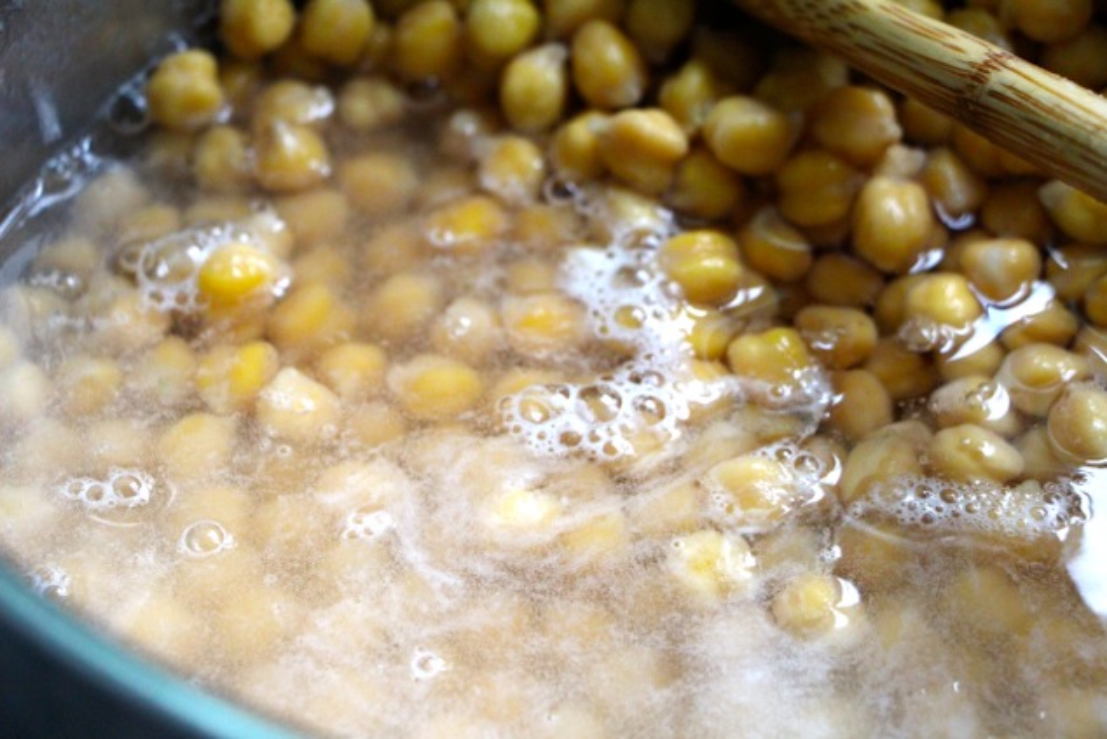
Input: Where along the depth axis is the yellow chickpea seen at (x=893, y=224), counting from the camera?
A) 290 mm
B) 166 mm
Output: A)
Input: Need depth of the surface at (x=390, y=154) from the camera.
A) 523 mm
B) 315 mm
C) 190 mm
D) 114 mm
Output: B)
Input: Please give distance of the surface at (x=468, y=9) from the yellow chickpea seen at (x=893, y=224).
A) 254 mm
B) 138 mm
C) 75 mm
D) 468 mm
Output: C)
Input: Tell me the distance from the camera to the surface at (x=376, y=9).
A) 674 mm
B) 321 mm
Output: B)
Input: Could you check if the surface at (x=645, y=463) is closer to the camera than 500 mm?
A) Yes
B) No
Output: A)
